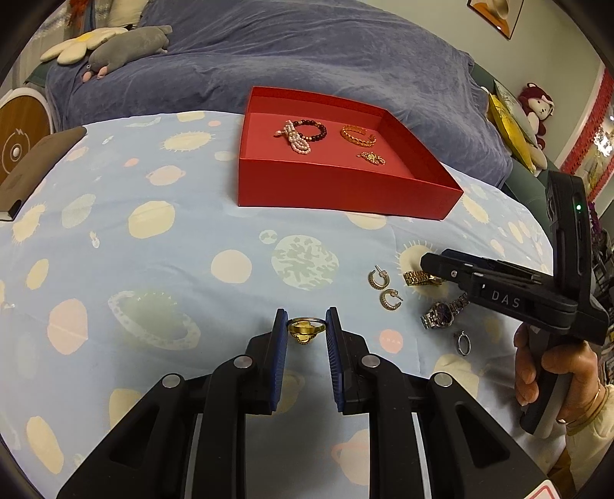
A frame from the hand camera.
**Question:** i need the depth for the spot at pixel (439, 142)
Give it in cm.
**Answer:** 75.4 cm.

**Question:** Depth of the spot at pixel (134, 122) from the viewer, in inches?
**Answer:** 10.2 in.

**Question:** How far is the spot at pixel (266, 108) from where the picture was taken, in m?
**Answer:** 0.327 m.

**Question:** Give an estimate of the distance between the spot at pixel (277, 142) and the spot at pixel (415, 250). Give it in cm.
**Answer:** 21.4 cm.

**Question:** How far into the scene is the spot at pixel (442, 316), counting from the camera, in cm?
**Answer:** 17.5 cm.

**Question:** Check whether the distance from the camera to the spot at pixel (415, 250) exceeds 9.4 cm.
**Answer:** Yes.

